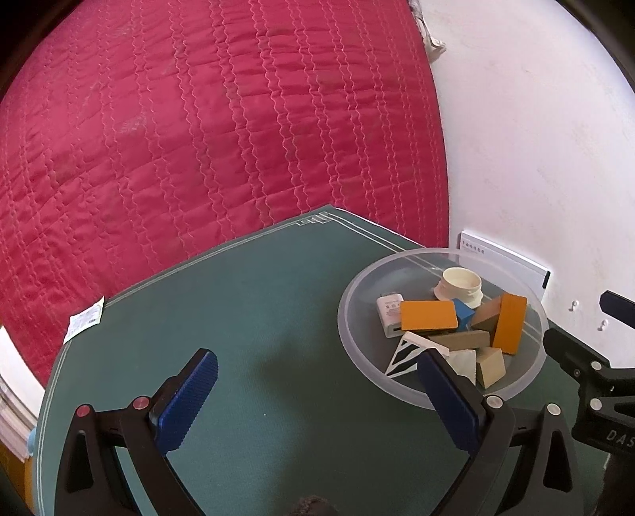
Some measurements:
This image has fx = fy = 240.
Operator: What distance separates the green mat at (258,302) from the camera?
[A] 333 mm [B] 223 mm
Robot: [A] 333 mm
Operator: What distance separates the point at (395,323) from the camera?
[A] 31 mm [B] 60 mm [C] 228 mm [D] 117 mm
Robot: [C] 228 mm
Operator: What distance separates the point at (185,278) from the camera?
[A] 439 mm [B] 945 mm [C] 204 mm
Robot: [A] 439 mm
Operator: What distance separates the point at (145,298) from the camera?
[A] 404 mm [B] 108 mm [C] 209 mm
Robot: [A] 404 mm
